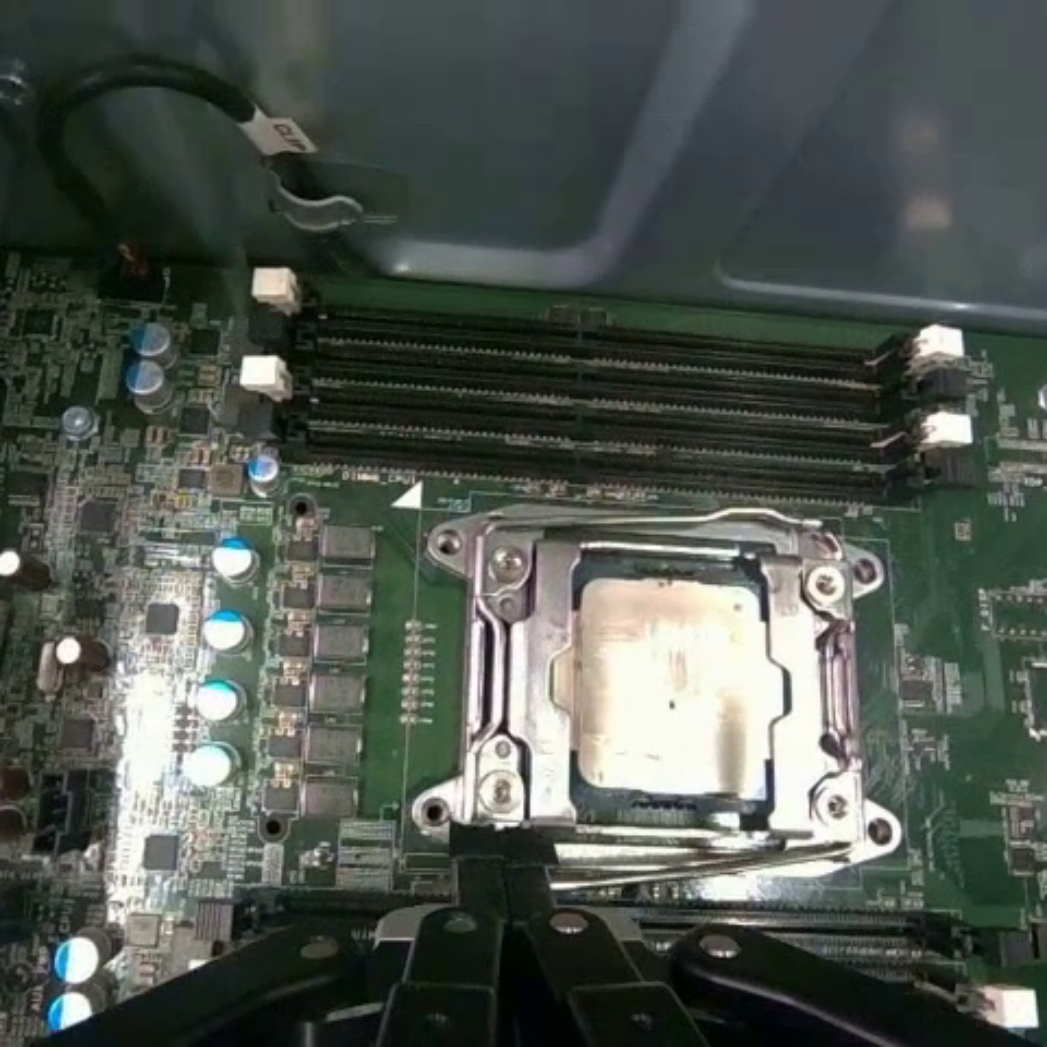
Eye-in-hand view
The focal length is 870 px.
At which pixel can you see the cpu, and how far away, in inches?
Answer:
(668,679), 7.1 inches
Estimate depth: the socket seen at (504,657). Measure in inches. Answer in a sentence.
Answer:
The distance between the camera and the socket seen at (504,657) comes out to 7.2 inches.
I want to know how far the board seen at (147,548) is from the camera. Measure in inches. Tell me briefly.
Answer:
The board seen at (147,548) sits 7.3 inches from the camera.
